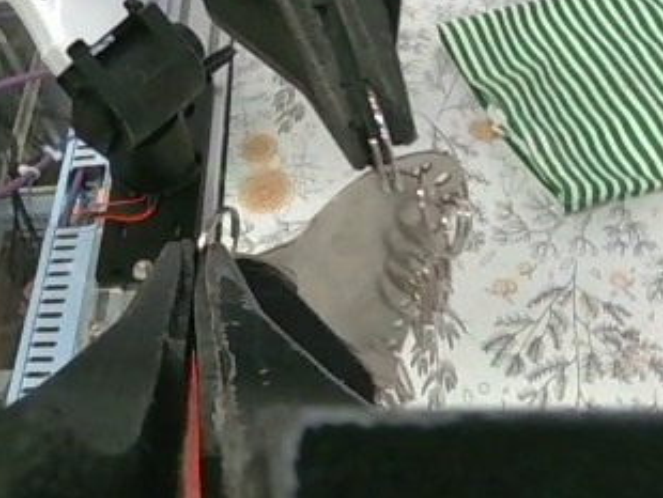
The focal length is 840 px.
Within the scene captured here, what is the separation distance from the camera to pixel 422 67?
65.8cm

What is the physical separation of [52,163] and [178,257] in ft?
1.791

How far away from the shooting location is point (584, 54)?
25.06 inches

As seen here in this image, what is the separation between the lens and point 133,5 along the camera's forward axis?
1.625 ft

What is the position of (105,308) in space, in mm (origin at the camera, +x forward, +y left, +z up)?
(564, 154, -41)

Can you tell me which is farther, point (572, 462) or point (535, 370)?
point (535, 370)

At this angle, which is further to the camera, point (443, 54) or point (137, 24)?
point (443, 54)

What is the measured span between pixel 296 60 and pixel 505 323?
1.247 ft

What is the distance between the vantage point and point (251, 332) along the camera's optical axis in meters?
0.102

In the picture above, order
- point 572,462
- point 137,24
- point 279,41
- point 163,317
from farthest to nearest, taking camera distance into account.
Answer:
point 137,24
point 279,41
point 163,317
point 572,462

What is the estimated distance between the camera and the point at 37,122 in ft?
2.196

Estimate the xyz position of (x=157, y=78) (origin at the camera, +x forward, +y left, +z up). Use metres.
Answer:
(0.504, 0.108, 0.106)

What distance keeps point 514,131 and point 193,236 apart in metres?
0.235

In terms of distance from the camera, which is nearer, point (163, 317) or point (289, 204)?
point (163, 317)

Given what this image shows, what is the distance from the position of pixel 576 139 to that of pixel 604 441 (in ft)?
1.918

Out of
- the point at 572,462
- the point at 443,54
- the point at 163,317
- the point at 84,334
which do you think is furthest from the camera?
the point at 443,54

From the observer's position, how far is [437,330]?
537 mm

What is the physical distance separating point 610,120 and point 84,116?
35.6 centimetres

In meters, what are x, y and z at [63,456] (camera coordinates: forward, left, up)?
(0.036, 0.012, -0.009)

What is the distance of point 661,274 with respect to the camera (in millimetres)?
546

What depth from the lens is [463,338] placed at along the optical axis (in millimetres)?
533

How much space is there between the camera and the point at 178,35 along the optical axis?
1.672 ft

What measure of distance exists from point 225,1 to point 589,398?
1.236 feet
